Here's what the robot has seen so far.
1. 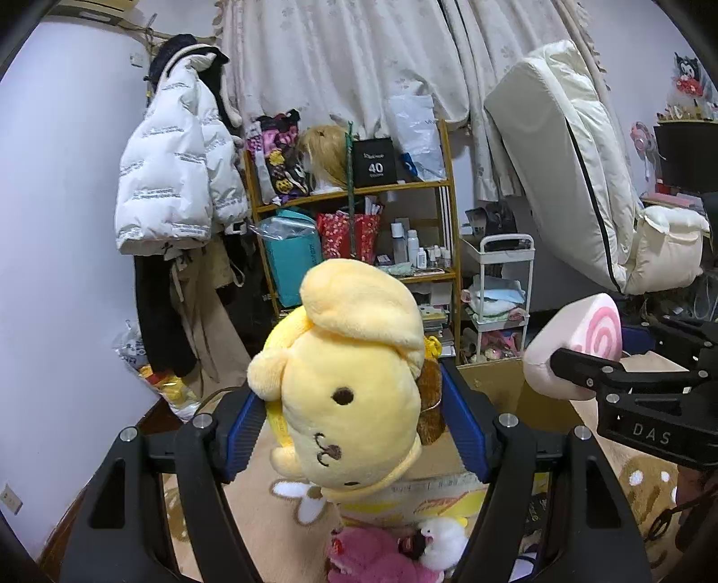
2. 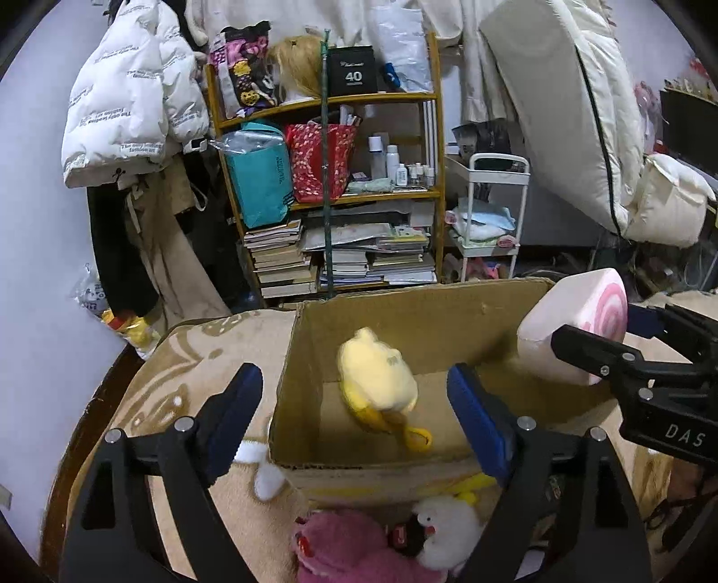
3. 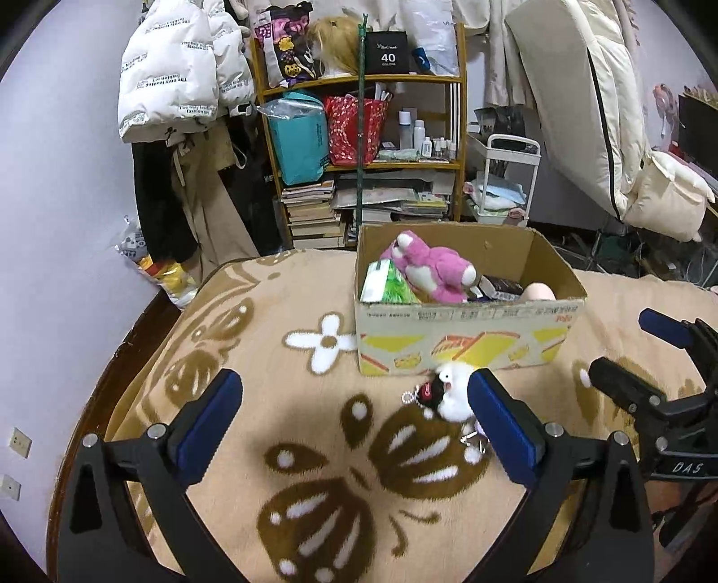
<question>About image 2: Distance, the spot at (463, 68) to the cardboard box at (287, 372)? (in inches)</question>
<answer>They're about 46.4 inches apart.</answer>
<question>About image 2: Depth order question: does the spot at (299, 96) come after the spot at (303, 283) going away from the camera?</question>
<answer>no</answer>
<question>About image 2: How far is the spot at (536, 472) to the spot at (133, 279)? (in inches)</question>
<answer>Roughly 39.1 inches in a straight line.</answer>
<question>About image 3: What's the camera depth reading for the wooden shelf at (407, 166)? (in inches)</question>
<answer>It's about 35.0 inches away.</answer>
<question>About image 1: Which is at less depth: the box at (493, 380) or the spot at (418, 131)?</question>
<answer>the box at (493, 380)</answer>
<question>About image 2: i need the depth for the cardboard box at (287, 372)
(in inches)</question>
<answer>That's 6.5 inches.</answer>
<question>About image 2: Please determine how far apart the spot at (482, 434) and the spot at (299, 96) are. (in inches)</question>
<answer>Best guess: 36.9 inches.</answer>
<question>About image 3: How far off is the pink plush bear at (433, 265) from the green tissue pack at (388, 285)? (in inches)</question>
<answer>The distance is about 2.7 inches.</answer>
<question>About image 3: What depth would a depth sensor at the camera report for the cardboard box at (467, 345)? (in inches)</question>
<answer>It's 10.0 inches away.</answer>
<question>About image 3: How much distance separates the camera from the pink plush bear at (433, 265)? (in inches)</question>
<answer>Its depth is about 10.8 inches.</answer>
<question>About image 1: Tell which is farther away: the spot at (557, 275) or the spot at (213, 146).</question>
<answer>I think the spot at (557, 275).</answer>
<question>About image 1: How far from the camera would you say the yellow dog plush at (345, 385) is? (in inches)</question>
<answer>Its depth is about 3.3 inches.</answer>
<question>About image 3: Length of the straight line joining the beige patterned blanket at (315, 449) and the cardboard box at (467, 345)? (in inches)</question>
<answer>Somewhere around 7.1 inches.</answer>
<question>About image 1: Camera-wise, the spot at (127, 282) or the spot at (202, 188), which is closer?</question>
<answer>It looks like the spot at (202, 188) is nearer.</answer>
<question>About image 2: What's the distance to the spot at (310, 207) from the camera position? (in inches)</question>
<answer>Somewhere near 33.1 inches.</answer>
